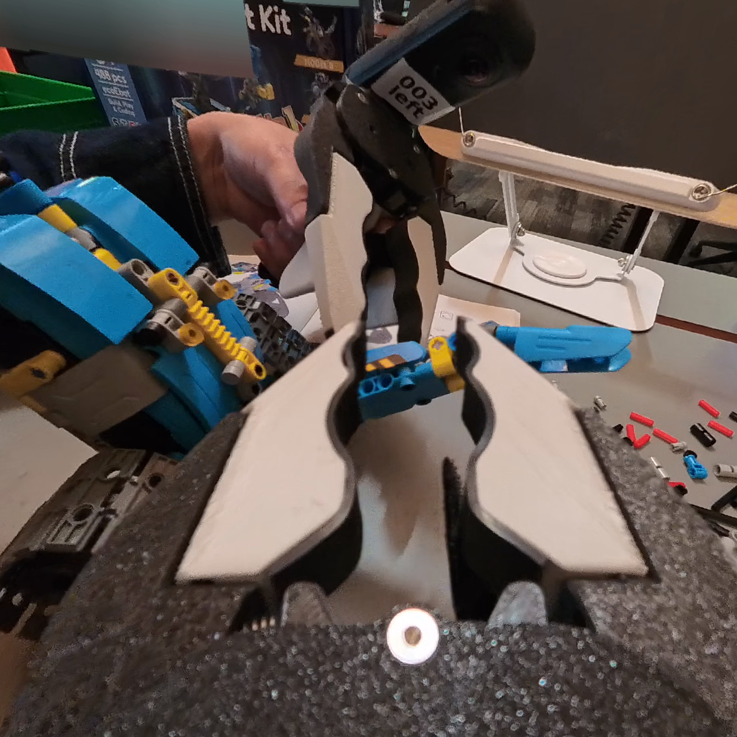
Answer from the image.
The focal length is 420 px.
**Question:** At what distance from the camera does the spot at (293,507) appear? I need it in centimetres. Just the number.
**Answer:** 7.4

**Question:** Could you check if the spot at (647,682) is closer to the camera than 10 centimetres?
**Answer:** Yes.

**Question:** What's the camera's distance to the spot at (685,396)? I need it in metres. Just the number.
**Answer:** 0.312

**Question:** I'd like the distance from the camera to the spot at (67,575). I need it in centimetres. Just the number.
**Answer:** 18.1

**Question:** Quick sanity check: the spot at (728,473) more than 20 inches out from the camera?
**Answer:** No.

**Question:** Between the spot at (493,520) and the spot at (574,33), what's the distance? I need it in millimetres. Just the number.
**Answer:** 413

